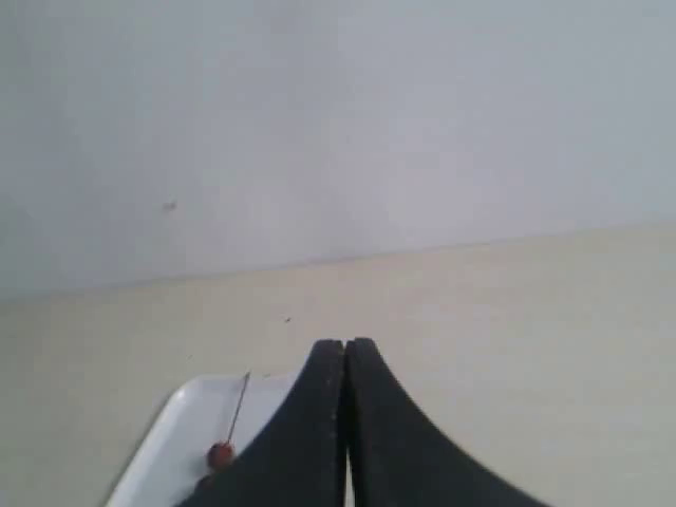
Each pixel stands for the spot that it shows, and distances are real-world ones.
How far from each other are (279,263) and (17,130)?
1.216 ft

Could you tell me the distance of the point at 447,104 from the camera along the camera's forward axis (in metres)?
0.549

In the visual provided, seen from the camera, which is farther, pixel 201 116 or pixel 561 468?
pixel 201 116

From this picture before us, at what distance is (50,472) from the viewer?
532 millimetres

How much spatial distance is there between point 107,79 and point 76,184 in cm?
17.1

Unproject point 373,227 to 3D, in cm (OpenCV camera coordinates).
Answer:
(4.8, -0.6, 66.1)

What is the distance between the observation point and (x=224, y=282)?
754 mm

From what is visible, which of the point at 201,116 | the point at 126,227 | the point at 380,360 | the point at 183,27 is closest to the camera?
the point at 380,360

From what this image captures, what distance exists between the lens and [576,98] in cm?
52.4

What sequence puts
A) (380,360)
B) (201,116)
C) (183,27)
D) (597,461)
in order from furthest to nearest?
1. (201,116)
2. (183,27)
3. (597,461)
4. (380,360)

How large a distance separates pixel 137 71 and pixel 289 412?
1.917 feet

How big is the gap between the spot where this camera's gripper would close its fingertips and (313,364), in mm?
20

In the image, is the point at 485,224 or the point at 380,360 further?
the point at 485,224

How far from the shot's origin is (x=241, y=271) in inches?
29.55

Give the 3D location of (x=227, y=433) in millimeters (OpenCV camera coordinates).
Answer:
(-106, 196, 511)

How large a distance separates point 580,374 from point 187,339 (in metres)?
0.448

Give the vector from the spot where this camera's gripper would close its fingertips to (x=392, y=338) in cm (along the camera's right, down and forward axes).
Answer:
(6.0, 8.1, 44.4)

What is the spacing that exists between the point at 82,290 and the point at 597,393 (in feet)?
2.386

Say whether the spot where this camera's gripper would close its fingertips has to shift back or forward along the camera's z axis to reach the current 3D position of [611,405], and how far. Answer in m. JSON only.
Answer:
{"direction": "forward", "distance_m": 0.313}

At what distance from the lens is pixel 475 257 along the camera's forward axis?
0.649 m

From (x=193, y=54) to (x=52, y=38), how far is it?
6.42 inches

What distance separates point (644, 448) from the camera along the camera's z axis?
395mm

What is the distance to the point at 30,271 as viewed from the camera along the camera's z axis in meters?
0.816

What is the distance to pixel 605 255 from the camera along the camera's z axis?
1.938 feet

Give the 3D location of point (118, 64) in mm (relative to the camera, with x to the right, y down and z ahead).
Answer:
(-243, -187, 587)

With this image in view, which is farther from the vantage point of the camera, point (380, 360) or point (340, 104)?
point (340, 104)

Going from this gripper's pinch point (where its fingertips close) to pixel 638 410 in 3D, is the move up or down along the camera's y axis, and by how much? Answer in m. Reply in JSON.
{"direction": "down", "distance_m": 0.109}
